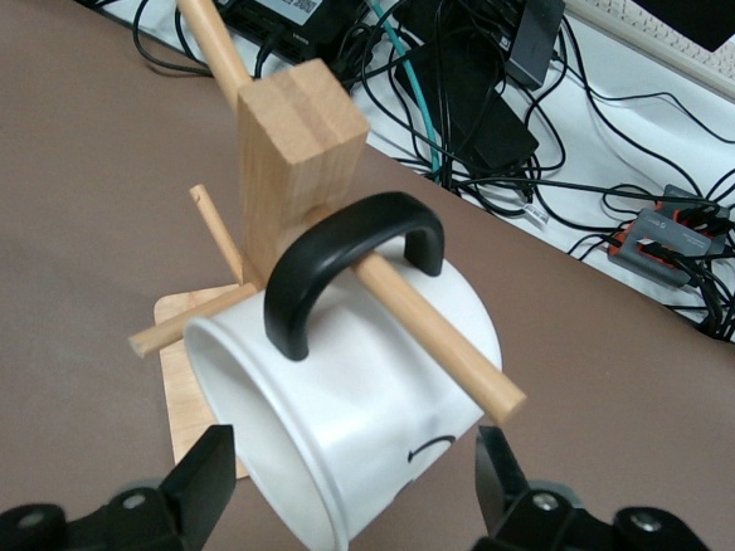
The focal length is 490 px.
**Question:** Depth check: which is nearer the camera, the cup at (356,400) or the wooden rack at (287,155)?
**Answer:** the wooden rack

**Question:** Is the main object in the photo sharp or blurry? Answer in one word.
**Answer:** Sharp

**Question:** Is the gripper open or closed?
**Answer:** The gripper is open.

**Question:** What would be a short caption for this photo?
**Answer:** White mug hanging on a wooden rack

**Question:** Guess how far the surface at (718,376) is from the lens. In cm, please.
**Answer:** 53.4 centimetres

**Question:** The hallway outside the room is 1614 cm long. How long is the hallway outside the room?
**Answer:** 1614 cm

